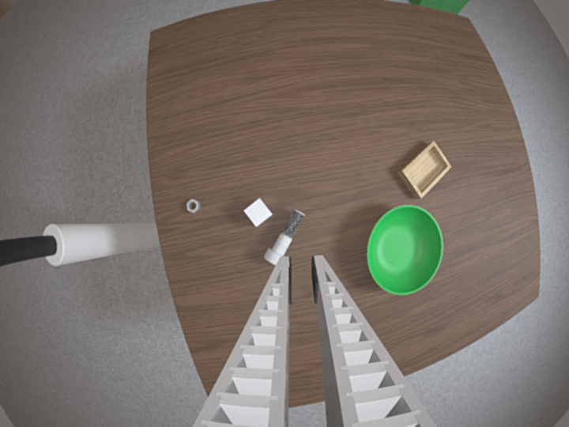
Estimate depth: point column 43, row 198. Reply in plain English.
Roughly 99.3 cm.

depth from camera for the bowl at pixel column 405, row 250
Reply in plain English.
The camera is 38.0 cm from the bowl at pixel column 405, row 250.

Given 20 cm, is the bolt at pixel column 284, row 239 nearer the camera than that?
nope

